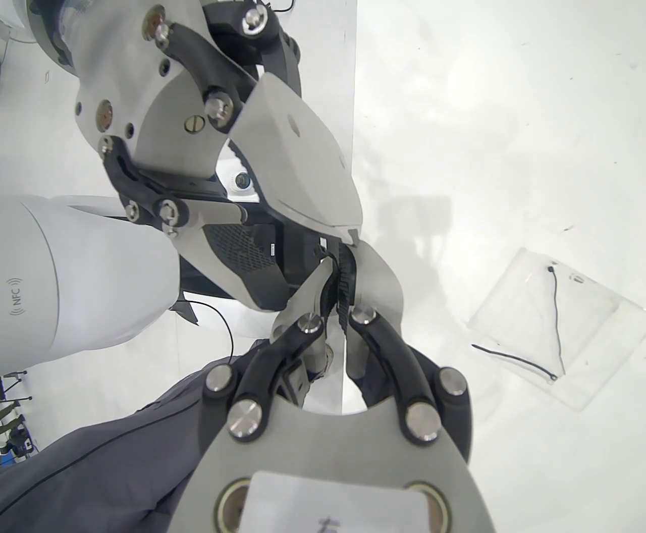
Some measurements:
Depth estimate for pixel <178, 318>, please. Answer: I'd estimate 161.3 cm.
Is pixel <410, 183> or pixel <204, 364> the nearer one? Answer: Going with pixel <410, 183>.
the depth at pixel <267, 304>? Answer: Looks like 8.8 cm.
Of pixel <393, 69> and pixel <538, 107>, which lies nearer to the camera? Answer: Pretty sure it's pixel <538, 107>.
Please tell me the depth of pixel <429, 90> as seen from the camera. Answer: Its depth is about 22.3 cm.
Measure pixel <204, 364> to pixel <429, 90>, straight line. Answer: It's about 185.1 cm.
